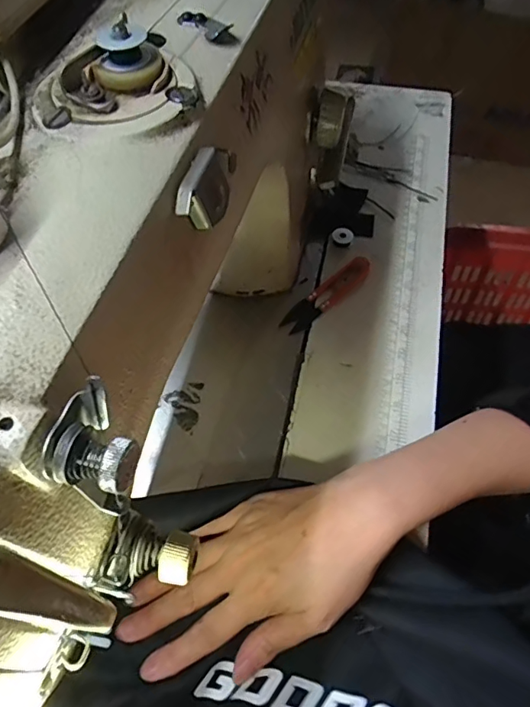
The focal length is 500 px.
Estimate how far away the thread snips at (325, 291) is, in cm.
45.0
